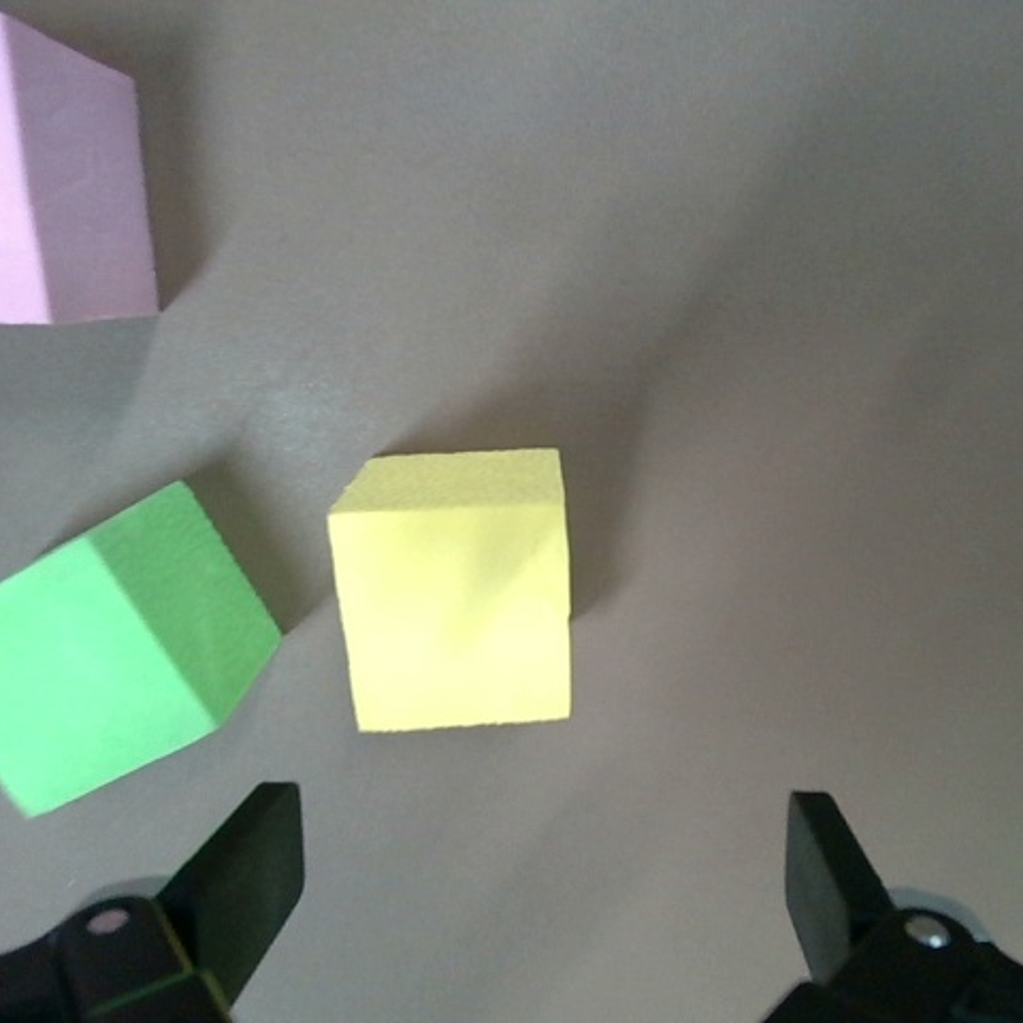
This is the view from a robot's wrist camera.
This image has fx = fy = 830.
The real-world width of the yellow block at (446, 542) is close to 59 mm.
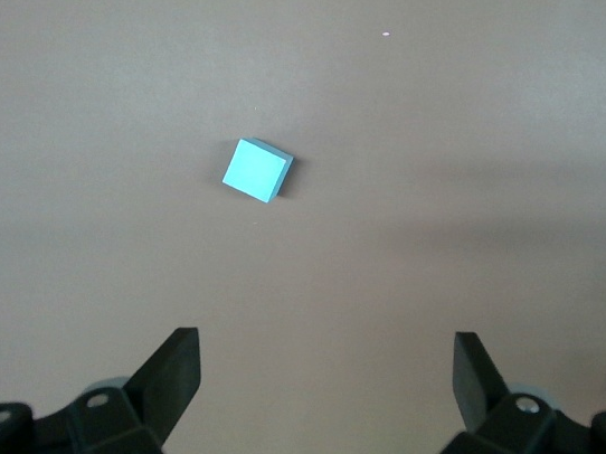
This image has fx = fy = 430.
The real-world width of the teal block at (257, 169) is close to 66 mm.
